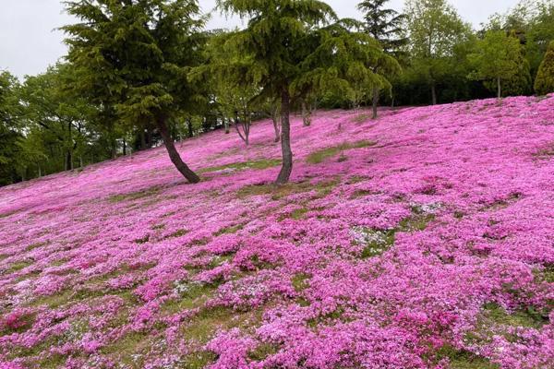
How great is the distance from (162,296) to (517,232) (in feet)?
28.7

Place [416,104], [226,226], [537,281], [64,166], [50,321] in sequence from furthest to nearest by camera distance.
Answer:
[64,166]
[416,104]
[226,226]
[50,321]
[537,281]

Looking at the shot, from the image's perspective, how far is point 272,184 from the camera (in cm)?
1769

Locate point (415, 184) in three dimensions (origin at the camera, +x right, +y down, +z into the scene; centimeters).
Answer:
(537, 2, 1288)

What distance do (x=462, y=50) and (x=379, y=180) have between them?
154 feet

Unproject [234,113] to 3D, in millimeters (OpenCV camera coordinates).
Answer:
(-5016, -8253, 38938)

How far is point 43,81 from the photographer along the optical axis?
5938 cm

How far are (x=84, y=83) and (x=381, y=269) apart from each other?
1880cm

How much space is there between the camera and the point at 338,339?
5.53 m

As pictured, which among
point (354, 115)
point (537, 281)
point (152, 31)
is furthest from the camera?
point (354, 115)

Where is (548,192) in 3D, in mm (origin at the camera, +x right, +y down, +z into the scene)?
(8210, 237, 10062)

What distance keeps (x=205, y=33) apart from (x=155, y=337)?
64.9ft

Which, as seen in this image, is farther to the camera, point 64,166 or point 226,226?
point 64,166

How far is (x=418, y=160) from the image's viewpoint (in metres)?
17.0

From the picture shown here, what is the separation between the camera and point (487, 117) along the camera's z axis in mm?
24547

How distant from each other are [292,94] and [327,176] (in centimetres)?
468

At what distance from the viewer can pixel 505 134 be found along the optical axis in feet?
62.7

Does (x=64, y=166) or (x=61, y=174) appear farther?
(x=64, y=166)

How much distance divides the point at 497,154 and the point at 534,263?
411 inches

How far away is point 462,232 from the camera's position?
8719 mm

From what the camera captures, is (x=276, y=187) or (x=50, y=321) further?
(x=276, y=187)

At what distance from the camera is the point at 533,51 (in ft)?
162

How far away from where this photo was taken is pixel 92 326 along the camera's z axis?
736 cm
